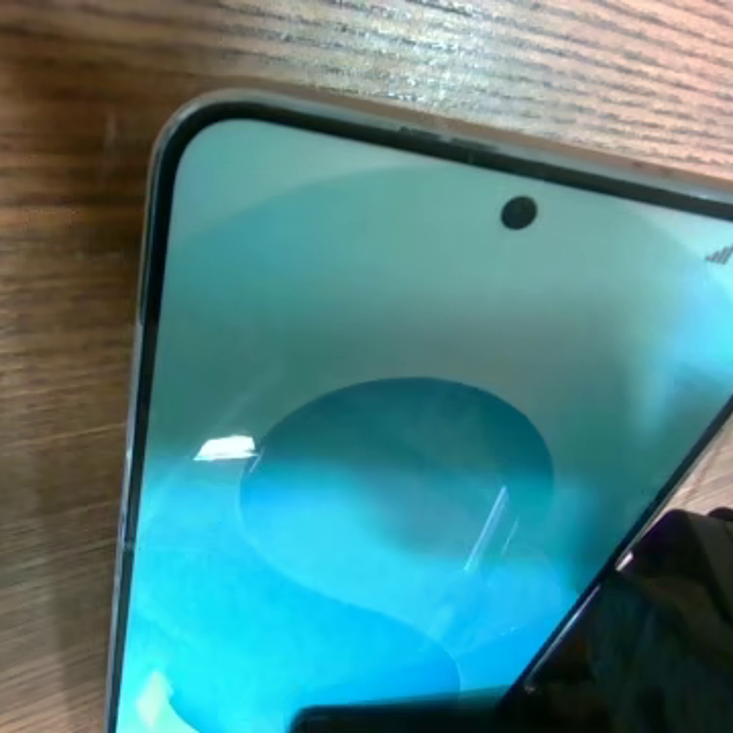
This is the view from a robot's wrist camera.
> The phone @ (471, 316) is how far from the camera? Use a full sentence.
The estimated depth of the phone @ (471, 316) from the camera is 67 millimeters.
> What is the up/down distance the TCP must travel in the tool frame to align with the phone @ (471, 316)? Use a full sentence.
The up/down offset of the phone @ (471, 316) from the tool axis, in the gripper's frame, is 47 millimeters up.
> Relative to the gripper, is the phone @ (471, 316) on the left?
No.
